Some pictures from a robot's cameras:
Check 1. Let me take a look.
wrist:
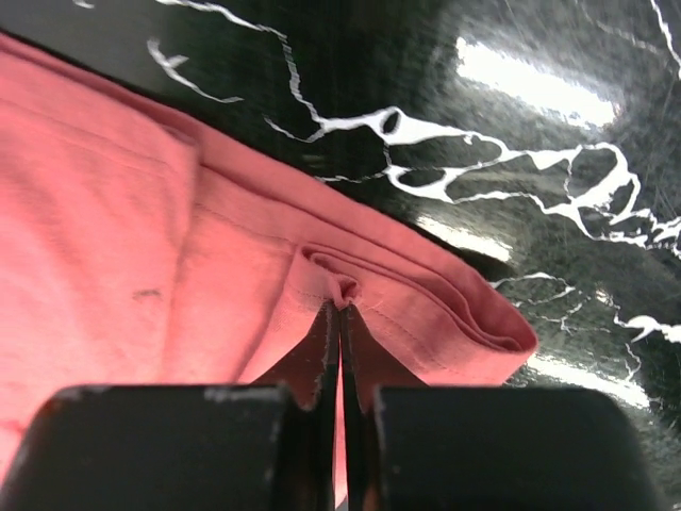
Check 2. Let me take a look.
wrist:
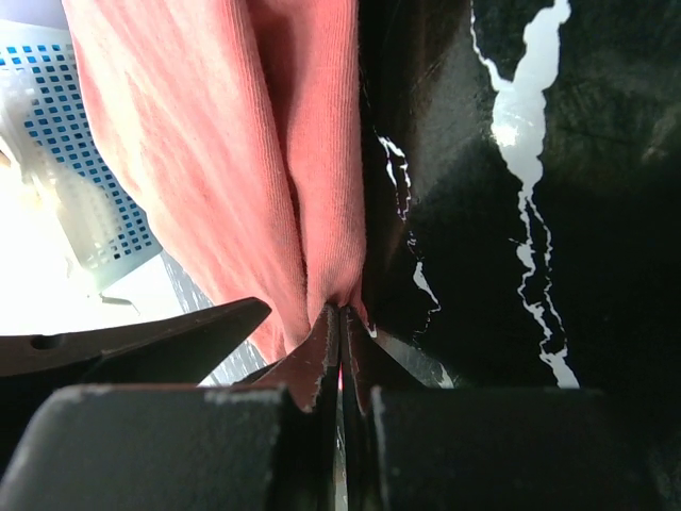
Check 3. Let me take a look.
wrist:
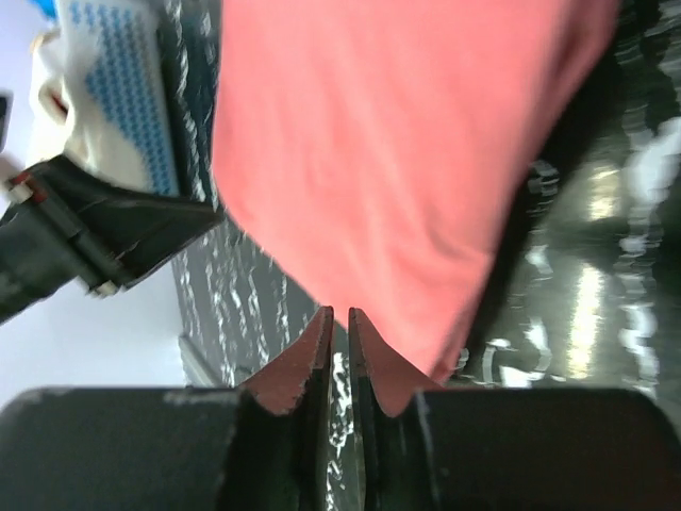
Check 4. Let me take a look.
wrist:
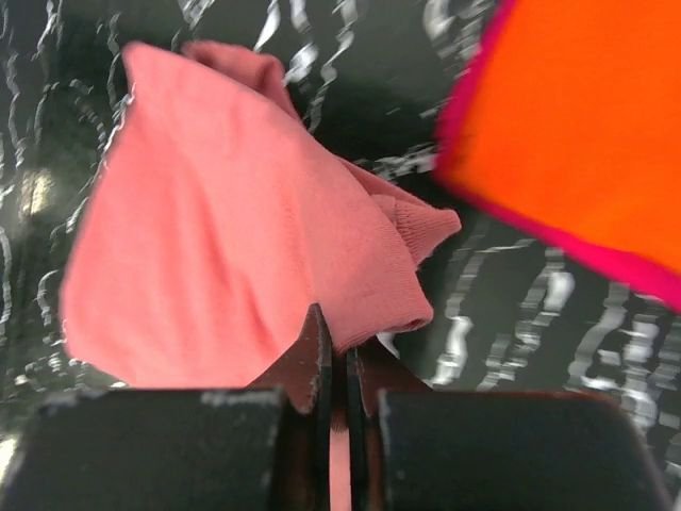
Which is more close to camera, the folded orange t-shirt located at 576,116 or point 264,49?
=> the folded orange t-shirt located at 576,116
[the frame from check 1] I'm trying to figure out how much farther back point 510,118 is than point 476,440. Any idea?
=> 0.087 metres
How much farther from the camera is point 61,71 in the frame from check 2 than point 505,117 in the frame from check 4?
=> 0.234 metres
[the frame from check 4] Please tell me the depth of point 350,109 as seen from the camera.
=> 0.265 metres
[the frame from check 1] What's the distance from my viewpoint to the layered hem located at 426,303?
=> 0.151 metres
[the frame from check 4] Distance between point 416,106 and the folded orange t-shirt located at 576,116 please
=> 0.092 metres
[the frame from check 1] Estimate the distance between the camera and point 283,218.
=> 0.141 metres
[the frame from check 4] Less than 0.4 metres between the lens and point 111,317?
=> yes
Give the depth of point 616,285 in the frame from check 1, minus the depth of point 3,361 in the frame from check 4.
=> -0.151 metres
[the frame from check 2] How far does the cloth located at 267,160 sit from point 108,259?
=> 0.481 metres
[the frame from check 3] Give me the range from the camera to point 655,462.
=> 0.031 metres
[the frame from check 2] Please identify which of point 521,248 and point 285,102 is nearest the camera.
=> point 521,248
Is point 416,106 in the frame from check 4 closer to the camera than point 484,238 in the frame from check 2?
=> no
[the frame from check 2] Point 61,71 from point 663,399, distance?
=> 0.592 metres
